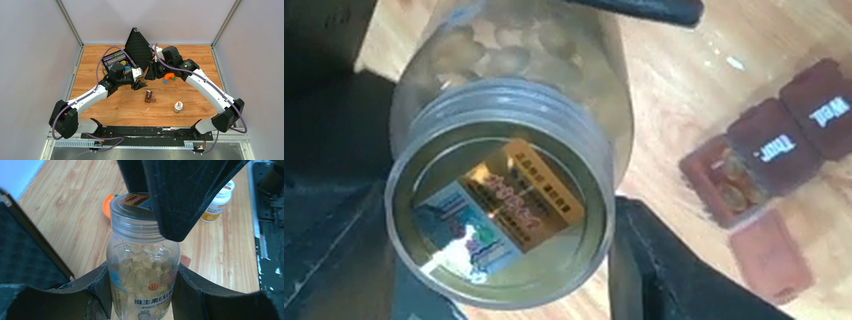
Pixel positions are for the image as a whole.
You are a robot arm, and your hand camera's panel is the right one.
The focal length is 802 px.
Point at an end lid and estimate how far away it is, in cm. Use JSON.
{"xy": [772, 259], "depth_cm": 34.6}
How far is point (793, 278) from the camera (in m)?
0.337
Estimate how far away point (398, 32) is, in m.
0.473
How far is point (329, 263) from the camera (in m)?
0.105
